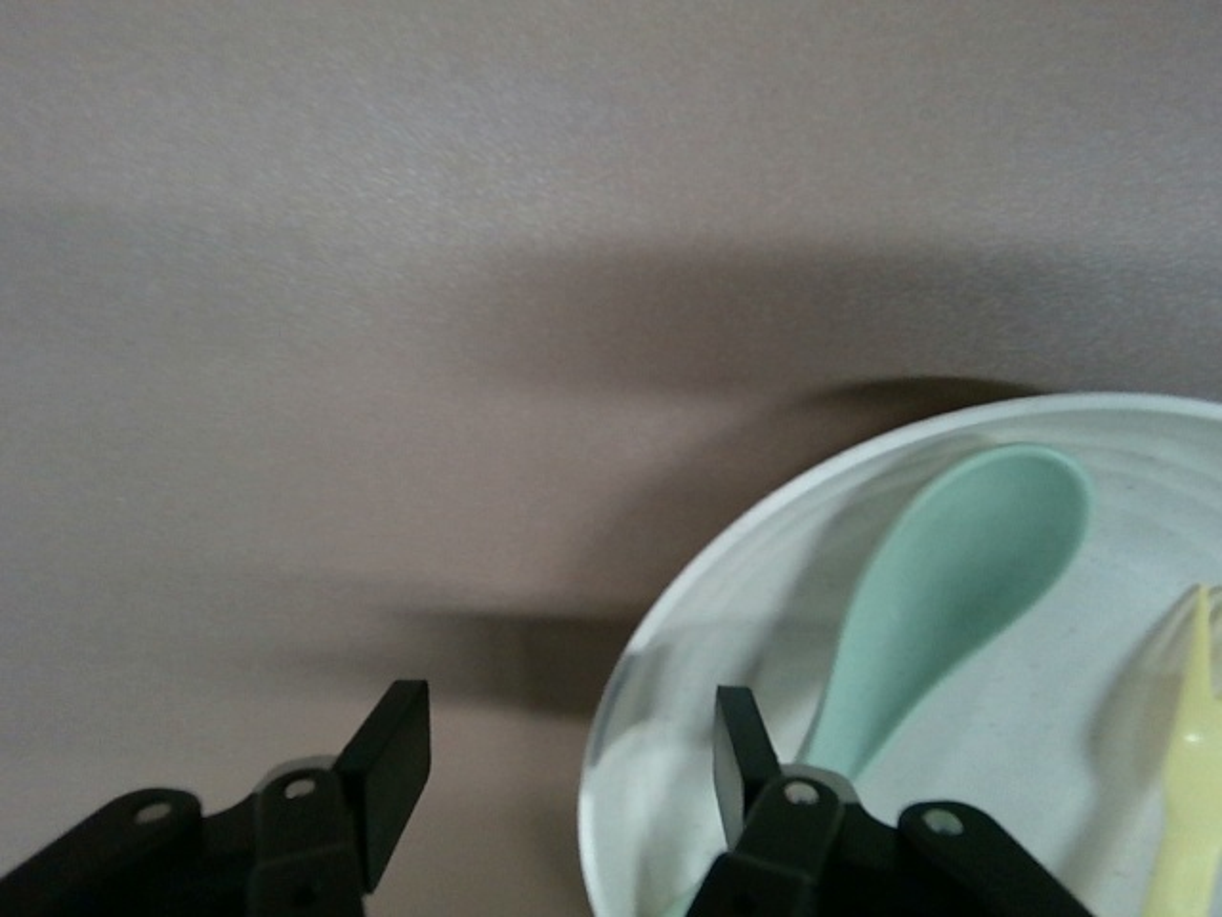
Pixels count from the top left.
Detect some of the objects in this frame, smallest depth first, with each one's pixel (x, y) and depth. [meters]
1. mint green spoon: [993, 532]; 0.156 m
2. white plate: [1056, 728]; 0.176 m

